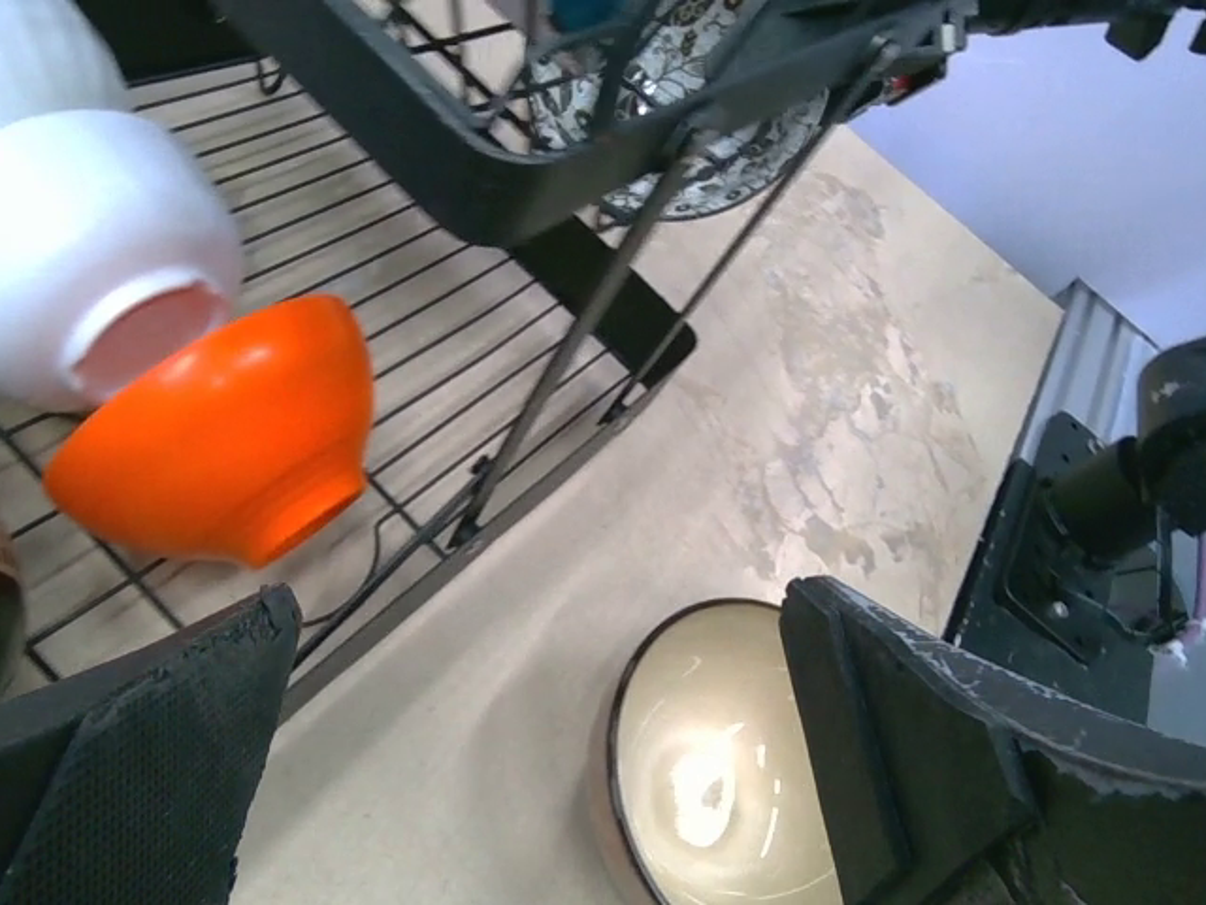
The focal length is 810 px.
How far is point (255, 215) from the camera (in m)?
0.400
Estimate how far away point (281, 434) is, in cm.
24.0
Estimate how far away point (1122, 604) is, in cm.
49.6
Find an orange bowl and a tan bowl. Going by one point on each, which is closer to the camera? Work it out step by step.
Orange bowl: pixel (210, 466), depth ≈ 23.1 cm
Tan bowl: pixel (703, 790), depth ≈ 33.3 cm
Compare the depths: 23.1 < 33.3
Closer: orange bowl
